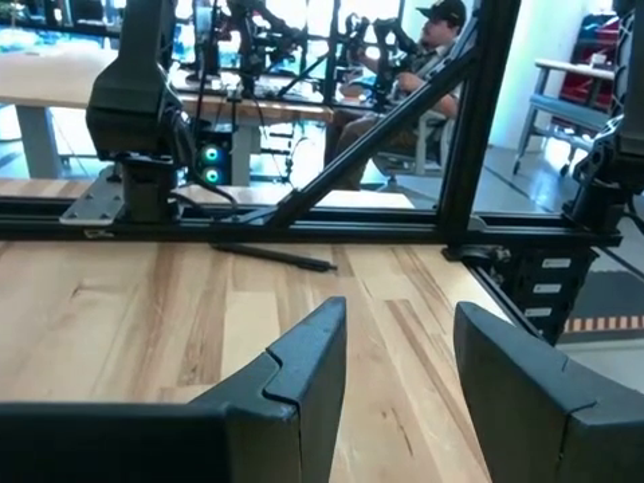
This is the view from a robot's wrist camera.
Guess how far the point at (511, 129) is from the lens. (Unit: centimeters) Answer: 351.5 cm
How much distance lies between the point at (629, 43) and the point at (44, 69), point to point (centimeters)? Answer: 230.7 cm
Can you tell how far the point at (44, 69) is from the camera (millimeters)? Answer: 2058 mm
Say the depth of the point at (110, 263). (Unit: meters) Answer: 0.451 m
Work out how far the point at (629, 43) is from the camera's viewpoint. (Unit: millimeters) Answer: 502 mm
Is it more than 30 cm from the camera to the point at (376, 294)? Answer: yes
